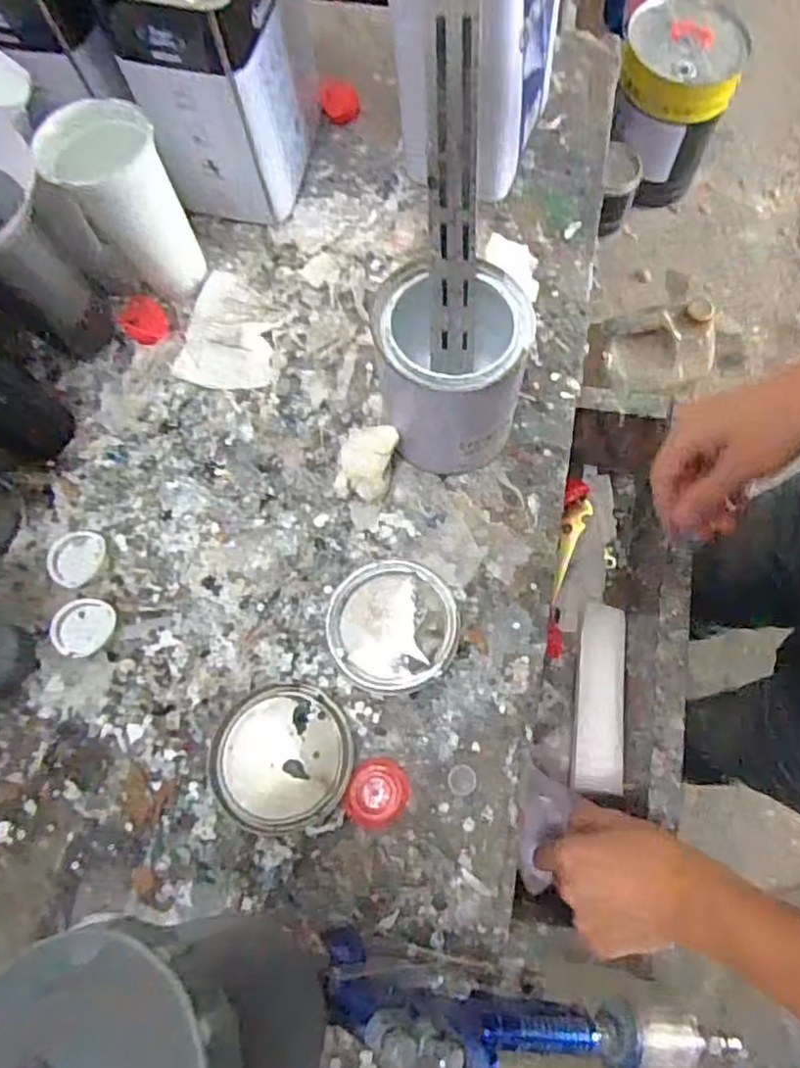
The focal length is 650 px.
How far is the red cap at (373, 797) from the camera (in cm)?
44.8
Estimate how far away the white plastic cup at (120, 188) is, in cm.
52.4
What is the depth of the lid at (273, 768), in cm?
45.5
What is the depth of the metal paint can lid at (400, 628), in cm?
48.3
